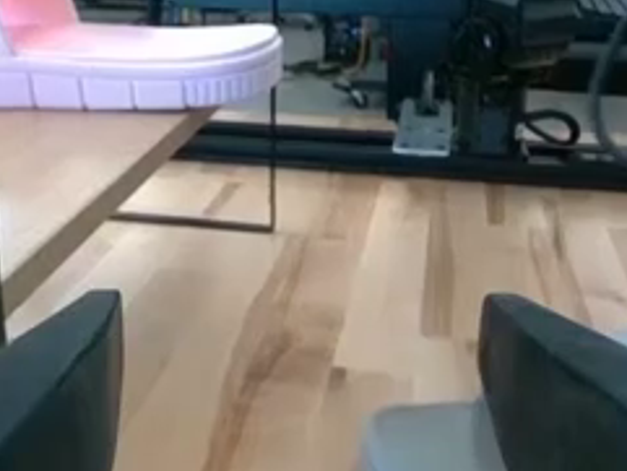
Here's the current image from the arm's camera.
Operator: What's the camera depth reading for the surface at (360, 79), in cm? Round it.
Robot: 97 centimetres.
Operator: What's the camera depth reading for the surface at (157, 396), in cm? Round it.
Robot: 41 centimetres.
Operator: What's the camera depth reading for the surface at (318, 433), in cm? Round it.
Robot: 39 centimetres.
Operator: What's the camera depth reading for the surface at (175, 102), in cm? Round it.
Robot: 40 centimetres.
Operator: What's the camera depth reading for the surface at (19, 347), in cm? Round it.
Robot: 8 centimetres.
Operator: What's the camera depth reading for the surface at (3, 94), in cm? Round it.
Robot: 40 centimetres.
Operator: Check: the surface at (35, 97) nearer than 70 centimetres to camera? Write 1 for yes and 0 for no.
Robot: 1
